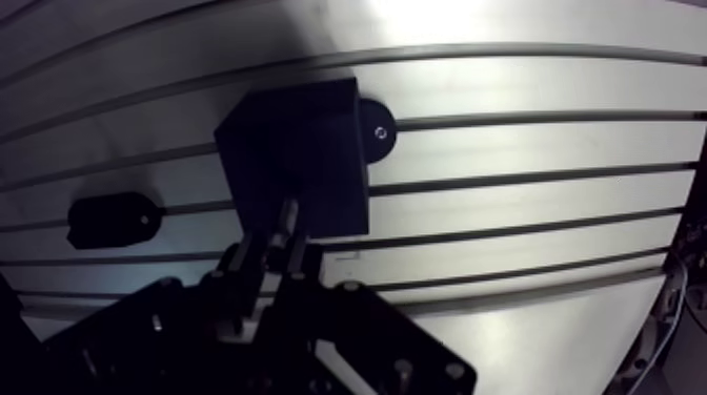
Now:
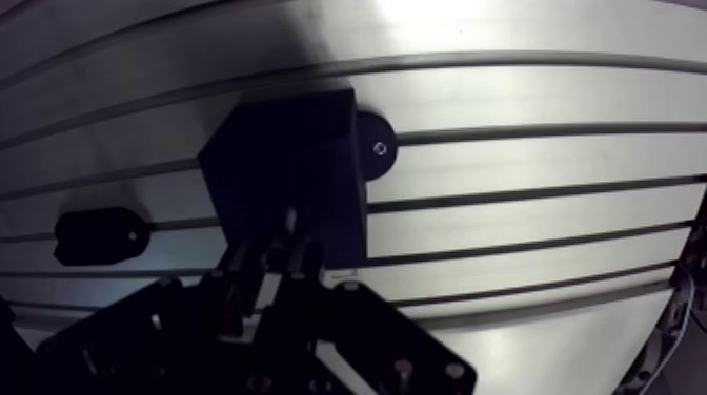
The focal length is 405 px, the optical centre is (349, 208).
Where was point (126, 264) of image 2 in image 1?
[138, 247]
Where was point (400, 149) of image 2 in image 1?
[399, 134]
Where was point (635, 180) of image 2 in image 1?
[626, 166]
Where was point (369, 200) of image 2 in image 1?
[370, 183]
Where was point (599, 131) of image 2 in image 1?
[589, 119]
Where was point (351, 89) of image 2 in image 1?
[354, 78]
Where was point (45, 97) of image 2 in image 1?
[61, 87]
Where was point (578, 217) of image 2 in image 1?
[571, 202]
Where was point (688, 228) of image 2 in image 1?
[679, 214]
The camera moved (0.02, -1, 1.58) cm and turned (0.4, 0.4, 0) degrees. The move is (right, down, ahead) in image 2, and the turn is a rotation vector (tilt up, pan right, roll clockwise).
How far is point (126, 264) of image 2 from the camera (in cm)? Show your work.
In image 1: (138, 247)
Lens distortion: too large to triangulate
Depth ≈ 32.2 cm
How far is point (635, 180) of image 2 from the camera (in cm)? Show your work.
In image 1: (626, 166)
Lens distortion: too large to triangulate
Depth ≈ 26.1 cm
